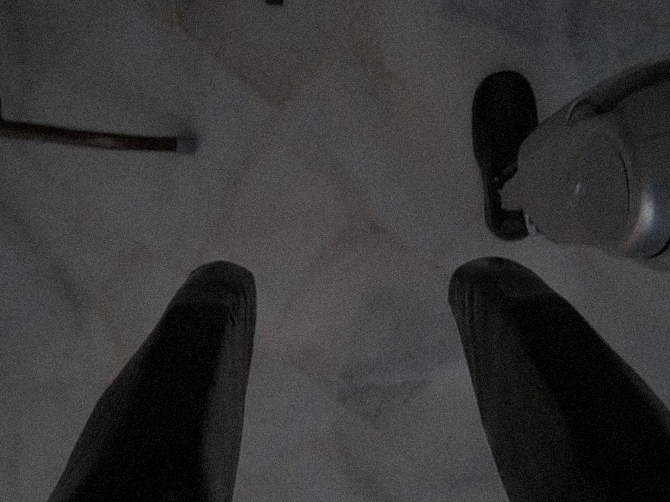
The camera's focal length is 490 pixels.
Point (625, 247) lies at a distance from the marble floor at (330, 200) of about 41.9 cm.
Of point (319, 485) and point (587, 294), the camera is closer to point (587, 294).
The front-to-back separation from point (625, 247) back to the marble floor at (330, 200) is 38.4 cm.
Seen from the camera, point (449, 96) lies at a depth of 58.1 cm.
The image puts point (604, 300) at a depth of 61.3 cm.
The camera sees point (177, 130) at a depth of 64.9 cm.
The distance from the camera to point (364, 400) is 70.4 cm.
